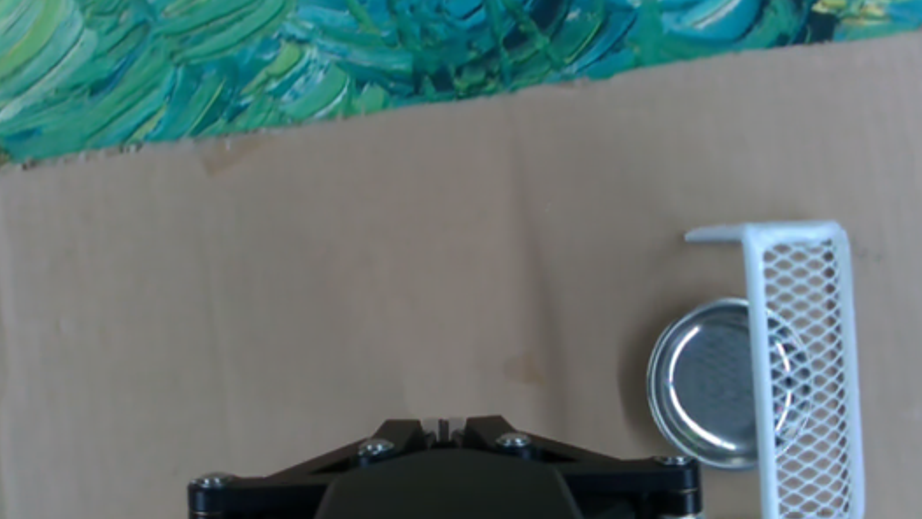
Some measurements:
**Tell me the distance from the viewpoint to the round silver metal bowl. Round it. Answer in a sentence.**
I'd estimate 28 cm.

